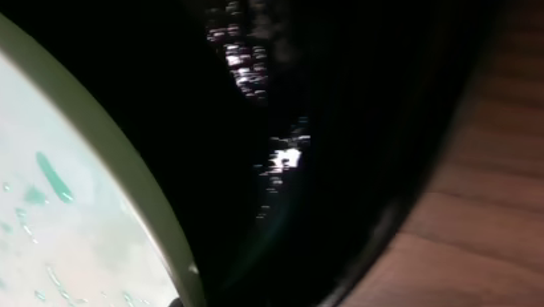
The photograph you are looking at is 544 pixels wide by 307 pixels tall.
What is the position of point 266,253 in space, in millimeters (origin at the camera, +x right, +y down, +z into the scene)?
(-2, 24, 102)

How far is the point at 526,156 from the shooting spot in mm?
88

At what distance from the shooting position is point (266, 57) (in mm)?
79

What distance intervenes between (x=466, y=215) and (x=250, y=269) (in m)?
0.049

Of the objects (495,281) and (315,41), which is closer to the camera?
(315,41)

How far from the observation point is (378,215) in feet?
0.313

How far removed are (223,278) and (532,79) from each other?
76mm

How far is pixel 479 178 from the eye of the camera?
0.091 metres

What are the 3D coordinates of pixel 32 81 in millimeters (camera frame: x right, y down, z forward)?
(-51, -15, 87)

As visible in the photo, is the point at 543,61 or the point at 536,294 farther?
the point at 536,294

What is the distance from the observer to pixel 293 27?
7.6 cm

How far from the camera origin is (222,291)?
108mm

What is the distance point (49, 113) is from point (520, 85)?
0.091 m

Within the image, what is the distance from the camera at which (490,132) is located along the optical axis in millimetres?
85

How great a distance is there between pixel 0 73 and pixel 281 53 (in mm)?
60

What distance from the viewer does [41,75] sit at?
0.086m

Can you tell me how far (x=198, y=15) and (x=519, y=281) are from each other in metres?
0.091

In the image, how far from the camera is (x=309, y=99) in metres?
0.082

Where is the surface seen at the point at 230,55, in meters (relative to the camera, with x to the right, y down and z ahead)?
(-0.008, -0.018, 0.080)

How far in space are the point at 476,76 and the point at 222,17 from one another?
0.045m
